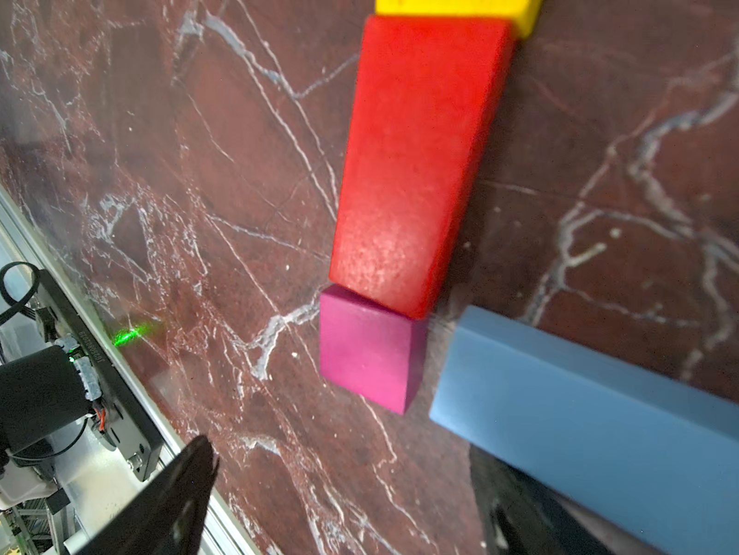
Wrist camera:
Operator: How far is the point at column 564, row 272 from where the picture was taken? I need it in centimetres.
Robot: ~7.7 cm
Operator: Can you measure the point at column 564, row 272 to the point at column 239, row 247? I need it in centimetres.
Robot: ~11.4 cm
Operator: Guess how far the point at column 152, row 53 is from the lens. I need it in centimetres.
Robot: ~12.1 cm
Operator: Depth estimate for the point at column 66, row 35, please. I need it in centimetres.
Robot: ~14.8 cm
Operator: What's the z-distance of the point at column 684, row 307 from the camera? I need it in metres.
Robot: ~0.069 m
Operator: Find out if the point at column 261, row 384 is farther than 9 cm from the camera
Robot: yep
